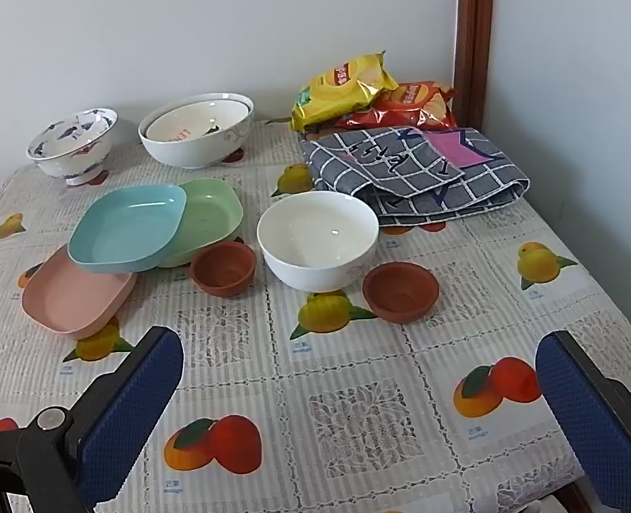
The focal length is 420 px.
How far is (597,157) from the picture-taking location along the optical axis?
491 mm

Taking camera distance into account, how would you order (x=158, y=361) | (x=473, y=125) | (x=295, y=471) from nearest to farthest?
(x=158, y=361) → (x=295, y=471) → (x=473, y=125)

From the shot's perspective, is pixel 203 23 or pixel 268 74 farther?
pixel 268 74

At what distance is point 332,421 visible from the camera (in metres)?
0.324

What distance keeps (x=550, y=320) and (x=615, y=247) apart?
0.796 feet

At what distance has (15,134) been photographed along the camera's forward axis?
0.677m

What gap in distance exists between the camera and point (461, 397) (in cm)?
32.6

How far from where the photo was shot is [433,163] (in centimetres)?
53.6

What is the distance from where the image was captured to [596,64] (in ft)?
1.434

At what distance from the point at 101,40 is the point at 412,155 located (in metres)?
0.591

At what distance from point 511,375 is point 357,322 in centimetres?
15.3

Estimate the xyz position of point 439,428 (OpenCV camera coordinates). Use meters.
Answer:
(0.096, 0.142, 0.308)

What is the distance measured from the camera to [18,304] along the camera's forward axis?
434mm

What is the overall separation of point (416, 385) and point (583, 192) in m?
0.433

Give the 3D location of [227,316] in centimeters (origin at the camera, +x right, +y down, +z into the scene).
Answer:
(-8.9, 6.1, 41.3)

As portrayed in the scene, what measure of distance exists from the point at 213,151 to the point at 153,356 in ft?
1.770

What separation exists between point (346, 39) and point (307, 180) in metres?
0.328

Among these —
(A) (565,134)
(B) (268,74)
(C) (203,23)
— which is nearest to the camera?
(A) (565,134)

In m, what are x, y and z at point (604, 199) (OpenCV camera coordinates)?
(0.418, -0.075, 0.495)

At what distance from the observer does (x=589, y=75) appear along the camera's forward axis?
459 millimetres

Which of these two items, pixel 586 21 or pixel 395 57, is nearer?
pixel 586 21

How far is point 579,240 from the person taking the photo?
57.2 cm
